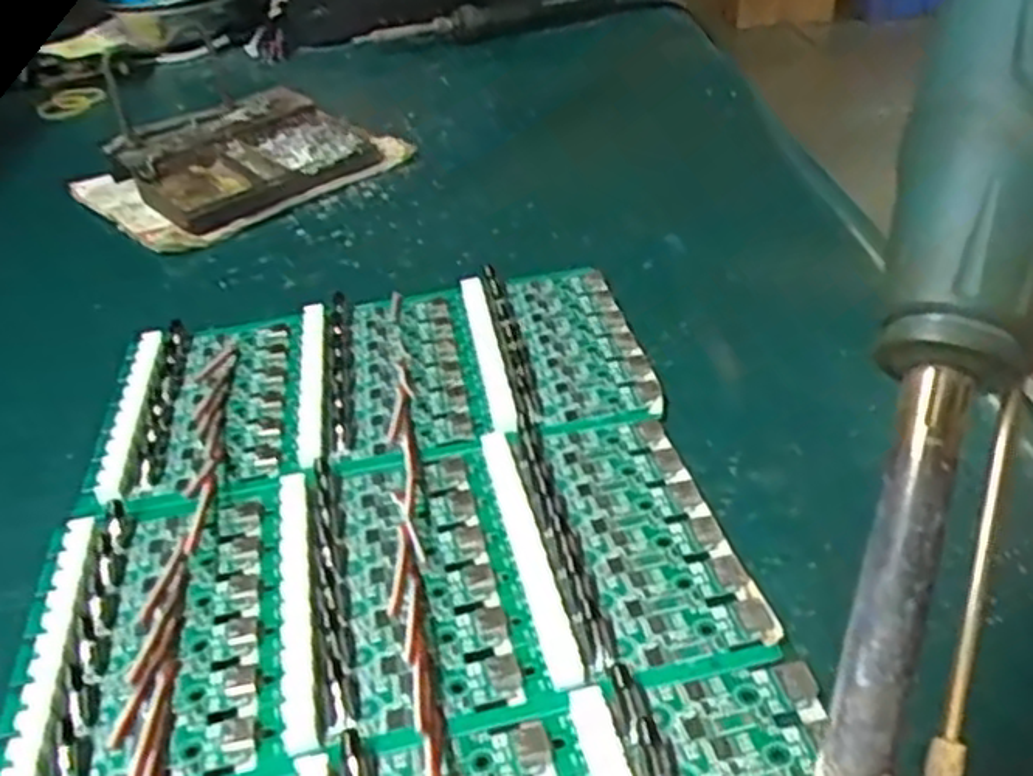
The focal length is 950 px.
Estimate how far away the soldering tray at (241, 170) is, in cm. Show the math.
Endpoints: (106, 218), (394, 136)
Actual size ≈ 16.4 cm
Apparent size = √((394 − 106)² + (218 − 136)²) = 299 px
Depth = focal length × actual size ÷ apparent size = 950 × 16.4 ÷ 299 = 52.1 cm
